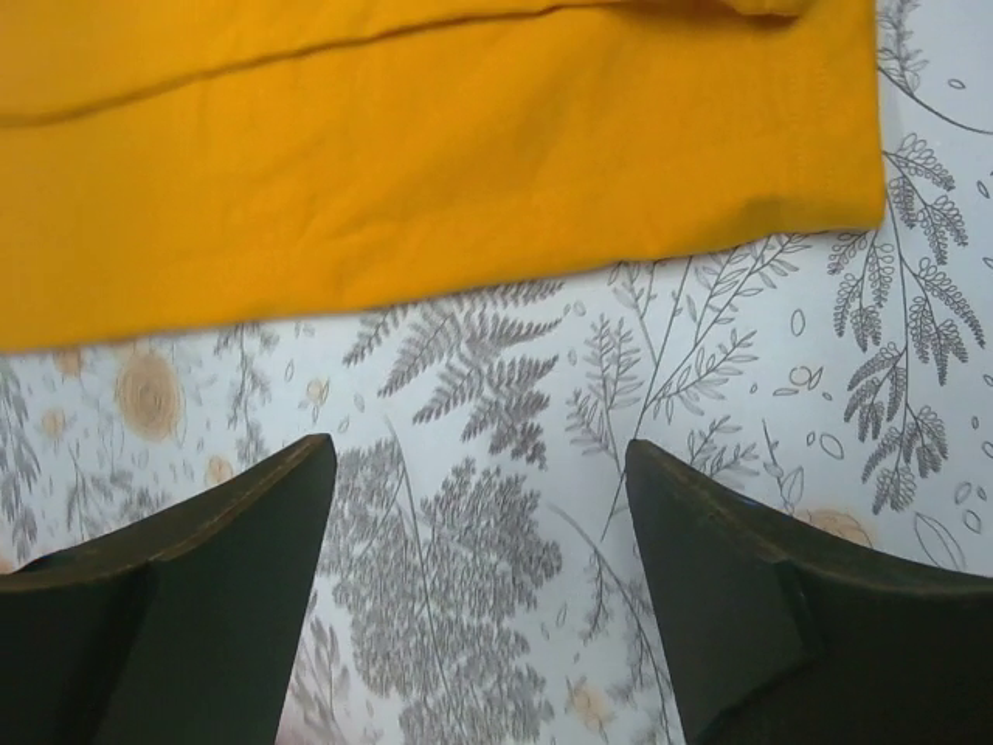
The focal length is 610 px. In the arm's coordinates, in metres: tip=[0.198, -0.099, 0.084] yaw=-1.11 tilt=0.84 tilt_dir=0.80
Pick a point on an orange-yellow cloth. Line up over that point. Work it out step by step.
Orange-yellow cloth: pixel (219, 162)
Spot straight below the gripper: (551, 409)
Gap right in the picture: about -0.139 m
Gap up in the picture: about 0.096 m
Picture right, in the arm's axes = (cos(yaw), sin(yaw)) = (cos(-1.11), sin(-1.11)) = (0.445, -0.896)
Picture up, in the arm's axes = (-sin(yaw), cos(yaw)) = (0.896, 0.445)
Move = gap right * picture right + gap up * picture up = -0.139 * (0.445, -0.896) + 0.096 * (0.896, 0.445) = (0.024, 0.167) m
Goal = tip + move = (0.198, -0.099) + (0.024, 0.167) = (0.222, 0.068) m
Length of the move = sqrt(0.024^2 + 0.167^2) = 0.169 m
Already lined up (within 0.02 m)? 0.169 >= 0.02, so no
